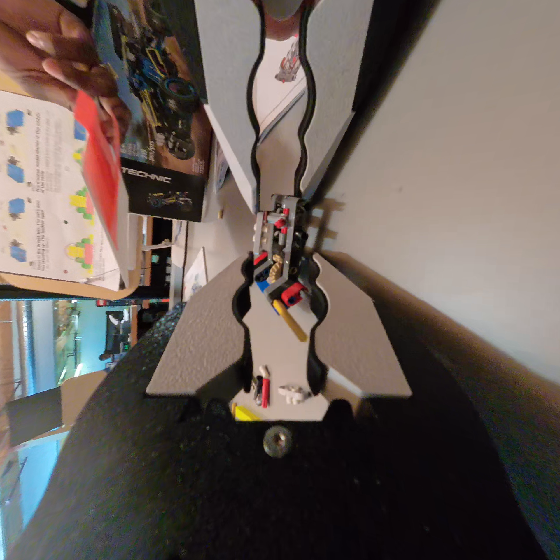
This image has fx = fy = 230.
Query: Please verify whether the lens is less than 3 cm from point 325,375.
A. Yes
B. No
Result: B.
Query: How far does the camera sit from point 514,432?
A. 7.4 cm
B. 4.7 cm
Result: A.
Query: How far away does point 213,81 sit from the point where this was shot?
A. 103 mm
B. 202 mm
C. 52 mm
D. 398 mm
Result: A.
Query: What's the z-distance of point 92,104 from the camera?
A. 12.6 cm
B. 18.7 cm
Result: B.
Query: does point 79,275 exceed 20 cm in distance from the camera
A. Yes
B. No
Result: A.
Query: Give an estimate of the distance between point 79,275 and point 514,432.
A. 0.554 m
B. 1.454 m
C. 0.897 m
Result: A.
